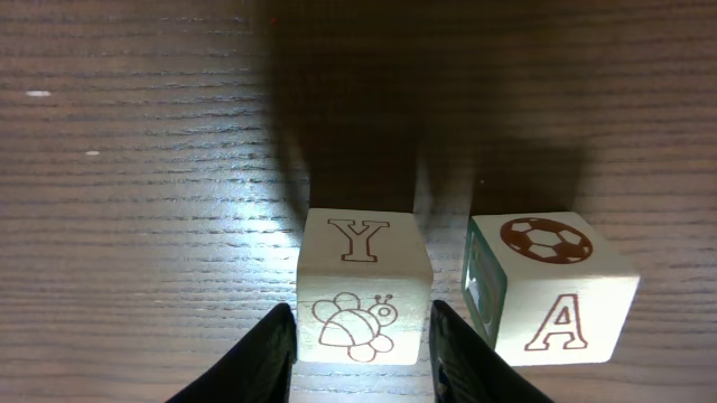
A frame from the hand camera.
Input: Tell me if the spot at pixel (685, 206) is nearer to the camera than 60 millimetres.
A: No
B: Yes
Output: A
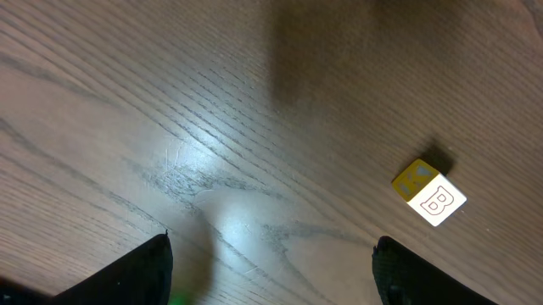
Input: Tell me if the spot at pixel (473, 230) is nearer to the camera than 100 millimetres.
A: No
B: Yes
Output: A
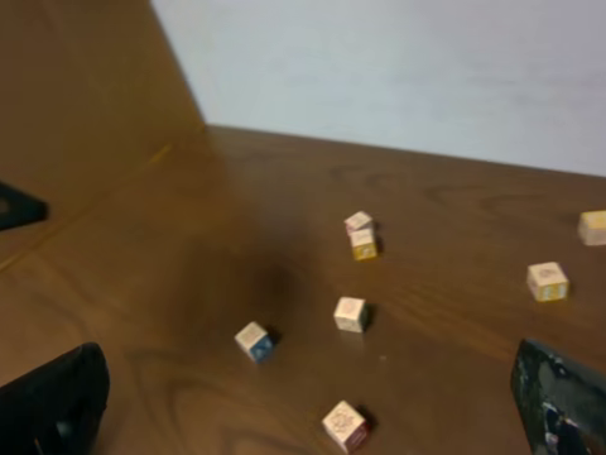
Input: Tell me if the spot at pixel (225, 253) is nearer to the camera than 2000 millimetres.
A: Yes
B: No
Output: A
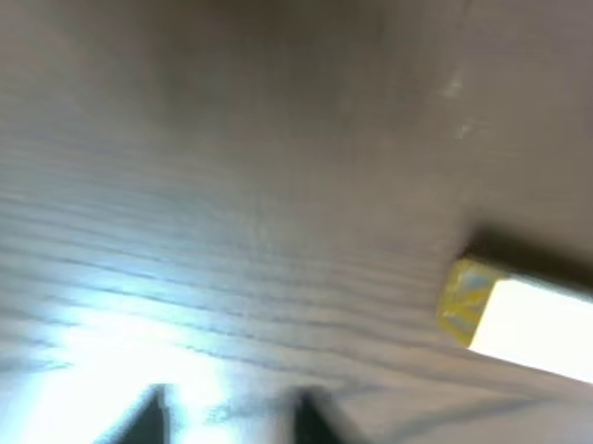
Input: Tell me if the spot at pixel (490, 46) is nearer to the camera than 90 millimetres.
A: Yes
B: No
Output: B
